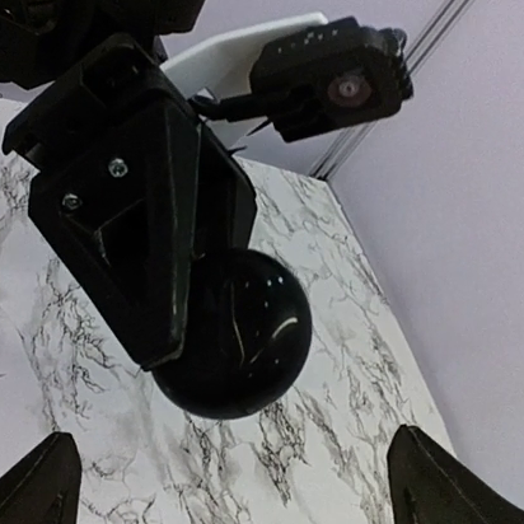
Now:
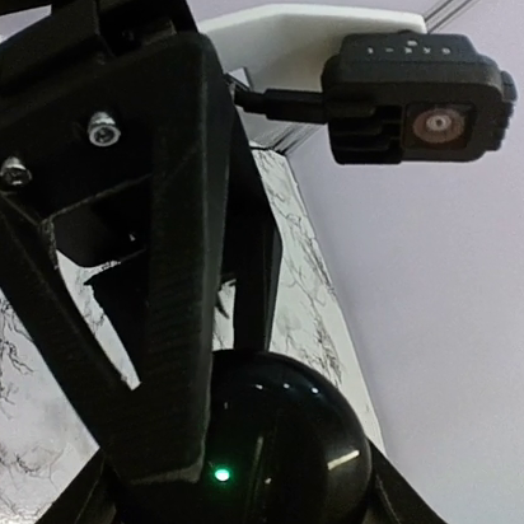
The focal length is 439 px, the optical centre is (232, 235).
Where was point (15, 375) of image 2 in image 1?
[89, 394]
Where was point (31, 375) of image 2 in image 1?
[103, 394]
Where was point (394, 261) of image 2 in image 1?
[439, 263]
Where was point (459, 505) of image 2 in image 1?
out of view
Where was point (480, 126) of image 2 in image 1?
moved
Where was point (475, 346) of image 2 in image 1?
out of view
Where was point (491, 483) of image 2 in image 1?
out of view
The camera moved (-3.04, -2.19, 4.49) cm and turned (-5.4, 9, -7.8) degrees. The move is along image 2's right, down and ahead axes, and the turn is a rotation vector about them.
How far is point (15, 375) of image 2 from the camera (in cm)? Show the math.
Match in image 1: (89, 394)
Lens distortion: too large to triangulate
Depth by eye ≈ 29.4 cm
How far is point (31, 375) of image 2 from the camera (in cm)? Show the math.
Match in image 1: (103, 394)
Lens distortion: too large to triangulate
Depth by eye ≈ 30.3 cm
